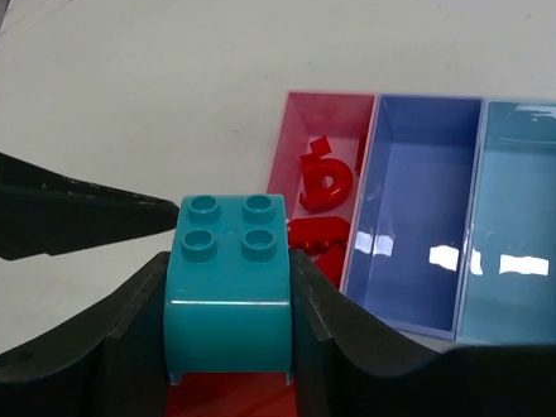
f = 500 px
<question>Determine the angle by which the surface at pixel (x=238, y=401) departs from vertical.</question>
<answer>about 38°</answer>
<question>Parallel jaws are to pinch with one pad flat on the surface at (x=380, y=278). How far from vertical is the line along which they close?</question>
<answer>about 2°</answer>
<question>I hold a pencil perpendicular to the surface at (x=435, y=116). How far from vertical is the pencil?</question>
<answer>about 88°</answer>
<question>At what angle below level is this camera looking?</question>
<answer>about 65°</answer>
